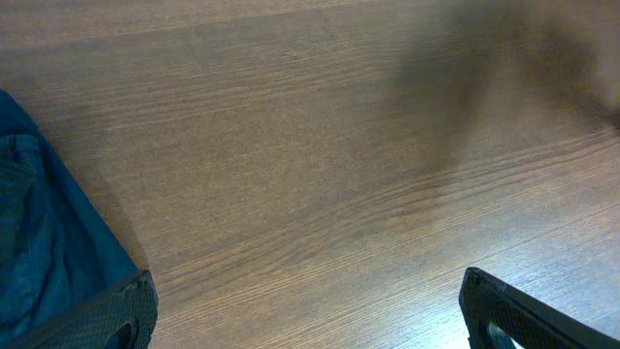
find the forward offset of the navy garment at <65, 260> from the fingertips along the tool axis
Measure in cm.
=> 11.4 centimetres
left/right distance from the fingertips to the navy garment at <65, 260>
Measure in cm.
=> 18.7 centimetres left
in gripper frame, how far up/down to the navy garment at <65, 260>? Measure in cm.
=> 9.1 centimetres down
